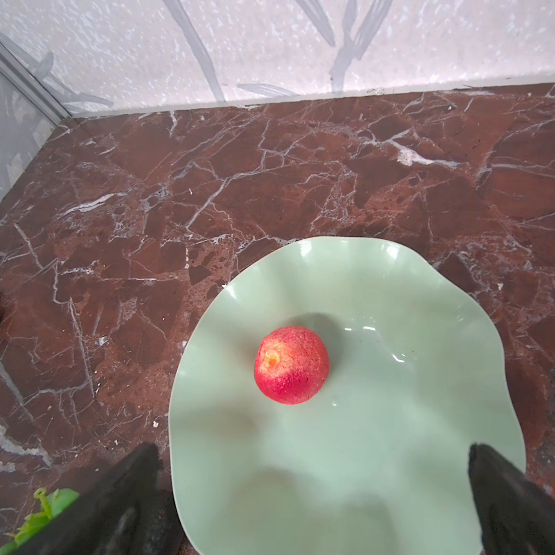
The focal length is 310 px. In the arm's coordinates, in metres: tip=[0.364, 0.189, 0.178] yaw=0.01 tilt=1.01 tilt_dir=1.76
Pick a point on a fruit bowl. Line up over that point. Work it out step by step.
Fruit bowl: at (334, 475)
Spot straight below the gripper: (366, 464)
Offset right in the image ≈ -0.024 m
Offset up in the image ≈ -0.007 m
Image right, in the arm's axes = (cos(yaw), sin(yaw)) = (cos(0.01), sin(0.01)) = (1.000, 0.010)
Image up, in the arm's axes = (-sin(yaw), cos(yaw)) = (-0.010, 1.000)
Move = offset right × image right + offset up × image up = -0.024 × (1.000, 0.010) + (-0.007) × (-0.010, 1.000) = (-0.024, -0.007) m
Goal = tip + move = (0.364, 0.189) + (-0.024, -0.007) = (0.340, 0.182) m
Length of the move = √((-0.024)² + (-0.007)²) = 0.025 m
Lined up before moving (within 0.02 m)? 0.025 ≥ 0.02, so no
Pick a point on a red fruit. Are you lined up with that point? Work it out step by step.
Red fruit: at (291, 373)
Spot straight below the gripper: (366, 464)
Offset right in the image ≈ -0.043 m
Offset up in the image ≈ 0.053 m
Image right, in the arm's axes = (cos(yaw), sin(yaw)) = (cos(0.01), sin(0.01)) = (1.000, 0.010)
Image up, in the arm's axes = (-sin(yaw), cos(yaw)) = (-0.010, 1.000)
Move = offset right × image right + offset up × image up = -0.043 × (1.000, 0.010) + 0.053 × (-0.010, 1.000) = (-0.044, 0.053) m
Goal = tip + move = (0.364, 0.189) + (-0.044, 0.053) = (0.320, 0.242) m
Length of the move = √((-0.044)² + 0.053²) = 0.069 m
Lined up (within 0.02 m)? 0.069 ≥ 0.02, so no
